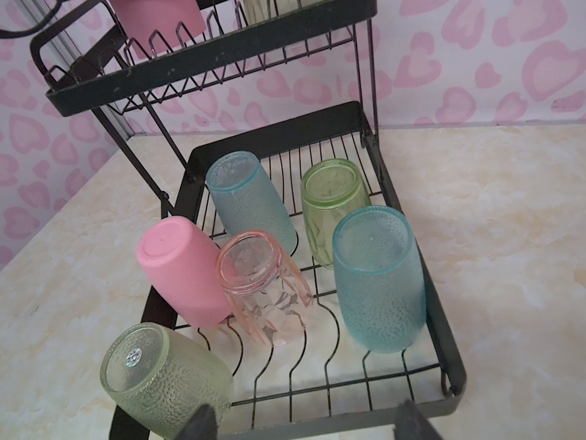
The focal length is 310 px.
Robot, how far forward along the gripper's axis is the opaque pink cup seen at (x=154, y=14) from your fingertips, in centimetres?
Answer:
25.9 centimetres
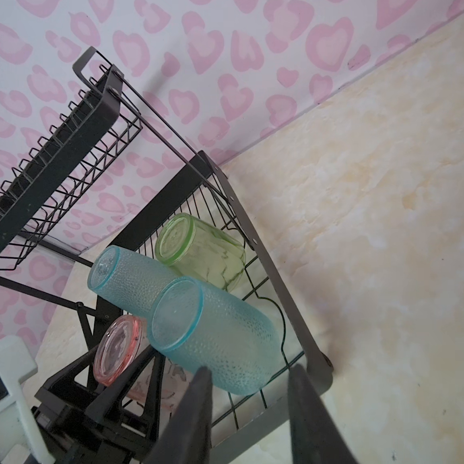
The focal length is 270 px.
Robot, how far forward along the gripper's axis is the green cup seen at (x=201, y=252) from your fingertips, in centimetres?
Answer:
20.0 centimetres
